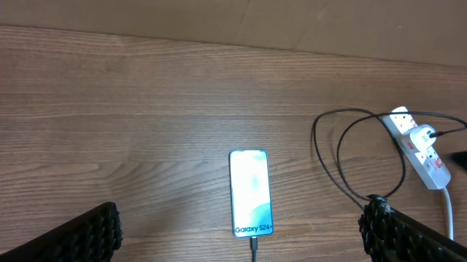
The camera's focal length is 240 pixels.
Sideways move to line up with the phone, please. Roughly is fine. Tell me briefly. Close to 3 cm right.
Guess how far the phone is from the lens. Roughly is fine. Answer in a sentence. I'd say 44 cm.
